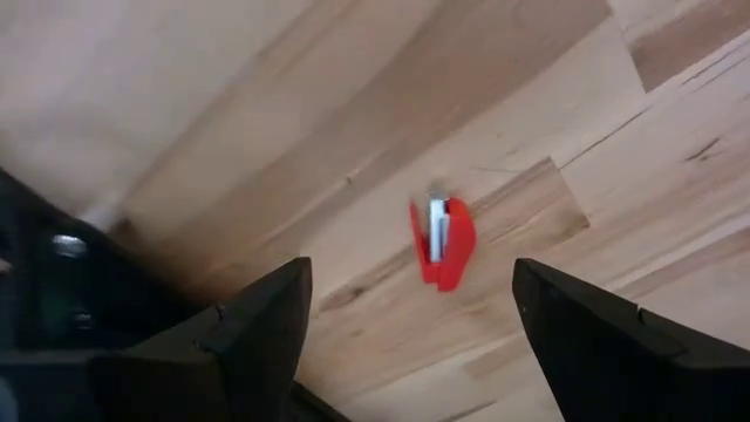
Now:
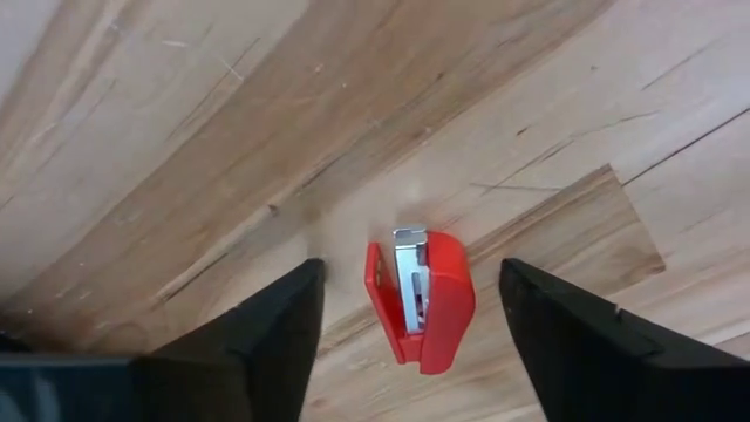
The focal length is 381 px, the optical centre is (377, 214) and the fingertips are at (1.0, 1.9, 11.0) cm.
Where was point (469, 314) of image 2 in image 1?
[470, 250]
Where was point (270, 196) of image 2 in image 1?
[350, 170]
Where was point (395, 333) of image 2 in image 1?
[424, 262]
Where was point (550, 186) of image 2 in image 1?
[516, 170]
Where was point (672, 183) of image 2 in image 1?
[587, 168]
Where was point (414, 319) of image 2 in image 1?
[437, 252]
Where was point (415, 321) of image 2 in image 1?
[437, 253]
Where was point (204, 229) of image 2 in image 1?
[303, 194]
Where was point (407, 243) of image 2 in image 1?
[438, 199]
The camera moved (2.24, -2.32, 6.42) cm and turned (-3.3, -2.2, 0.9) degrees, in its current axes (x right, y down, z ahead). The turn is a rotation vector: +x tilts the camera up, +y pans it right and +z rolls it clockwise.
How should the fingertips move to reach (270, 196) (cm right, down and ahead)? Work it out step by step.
In image 1: (350, 170)
Lens distortion: small
Corrected for the turn = (350, 170) rotated by (3.3, 2.2, -0.9) degrees = (364, 148)
Parallax in x = 364 - 270 = 94 px
Pixels from centre = 364 - 377 = -13 px
Depth = (focal length · move right - pixels from centre · move ahead) / parallax = (381 · 2.24 - (-13) · 6.42) / 94 = (853.44 - (-83.46)) / 94 = 936.9 / 94 = 10.0 cm
Right of the camera = (x - centre x) · depth / focal length = (270 - 377) · 10.0 / 381 = -2.8 cm
Down from the camera = (y - centre y) · depth / focal length = (196 - 214) · 10.0 / 381 = -0.5 cm
From the fingertips = (right, down, depth) - fingertips = (-2.8, -0.5, 10.0) - (1.0, 1.9, 11.0) = (-3.8, -2.4, -1.0) cm
Would the fingertips close on that exact spot? no
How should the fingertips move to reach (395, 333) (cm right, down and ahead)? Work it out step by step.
In image 1: (424, 262)
Lens distortion: small
Corrected for the turn = (424, 262) rotated by (3.3, 2.2, -0.9) degrees = (439, 239)
Parallax in y = 239 - 333 = -94 px
Pixels from centre = 239 - 214 = 25 px
Depth = (focal length · move down - pixels from centre · move ahead) / parallax = (381 · (-2.32) - 25 · 6.42) / (-94) = (-883.92 - 160.5) / (-94) = -1044.42 / (-94) = 11.1 cm
Right of the camera = (x - centre x) · depth / focal length = (395 - 377) · 11.1 / 381 = 0.5 cm
Down from the camera = (y - centre y) · depth / focal length = (333 - 214) · 11.1 / 381 = 3.5 cm
From the fingertips = (right, down, depth) - fingertips = (0.5, 3.5, 11.1) - (1.0, 1.9, 11.0) = (-0.5, 1.6, 0.1) cm
Would the fingertips close on that exact spot? maybe
